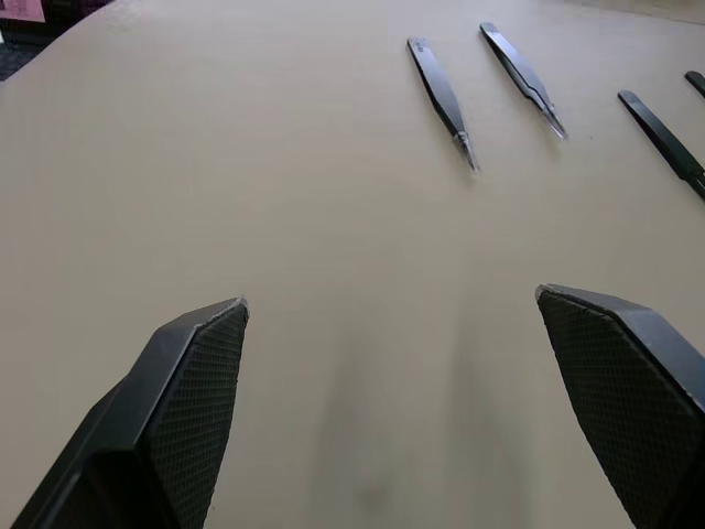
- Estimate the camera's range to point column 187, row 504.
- 6.5 cm
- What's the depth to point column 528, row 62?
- 26.2 cm
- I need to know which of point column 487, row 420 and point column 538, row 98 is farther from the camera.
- point column 538, row 98
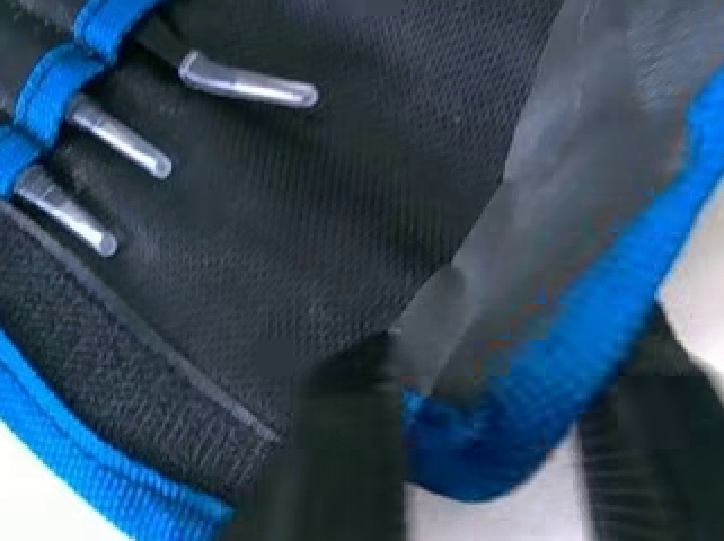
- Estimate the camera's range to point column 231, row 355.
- 12.7 cm
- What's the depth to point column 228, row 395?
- 12.6 cm
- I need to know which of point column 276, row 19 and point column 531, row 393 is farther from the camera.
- point column 276, row 19
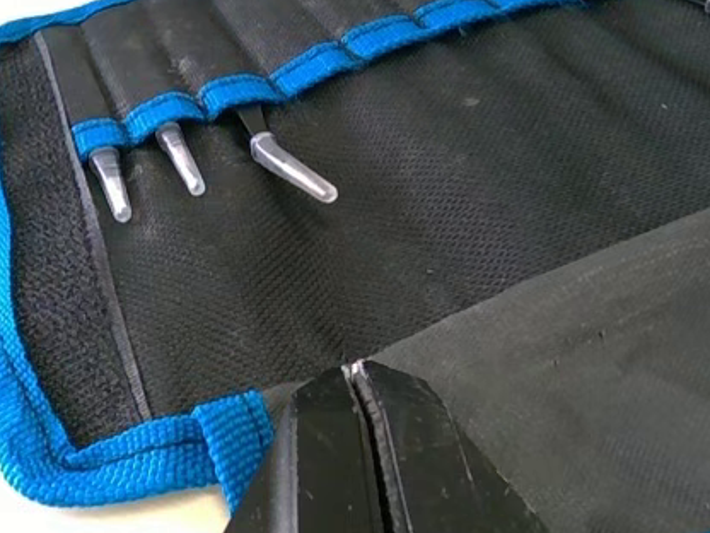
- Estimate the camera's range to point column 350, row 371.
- 9.5 cm
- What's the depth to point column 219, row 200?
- 13.6 cm
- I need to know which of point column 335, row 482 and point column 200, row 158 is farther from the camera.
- point column 200, row 158
